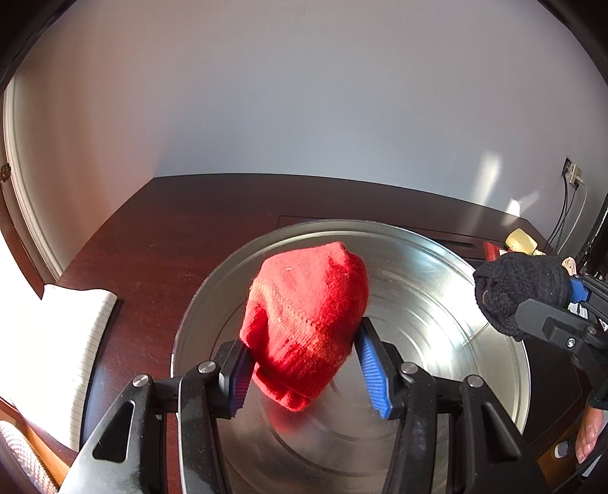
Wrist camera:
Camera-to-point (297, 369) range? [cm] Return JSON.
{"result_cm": 8.8}
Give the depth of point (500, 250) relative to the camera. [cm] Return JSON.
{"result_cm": 29.8}
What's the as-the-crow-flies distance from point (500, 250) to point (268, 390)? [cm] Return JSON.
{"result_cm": 41.4}
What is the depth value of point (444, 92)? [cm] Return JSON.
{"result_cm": 34.0}
